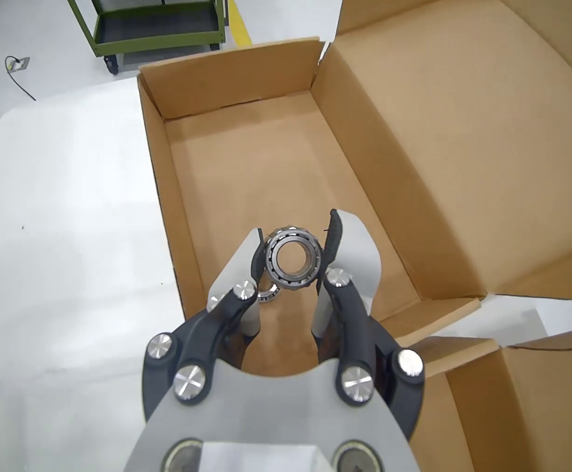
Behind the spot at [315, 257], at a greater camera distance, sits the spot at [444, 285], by 6.8 cm.
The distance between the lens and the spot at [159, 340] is 7.2 cm.
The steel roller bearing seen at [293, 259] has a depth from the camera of 21.6 cm.
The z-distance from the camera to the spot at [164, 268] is 21.7 cm.
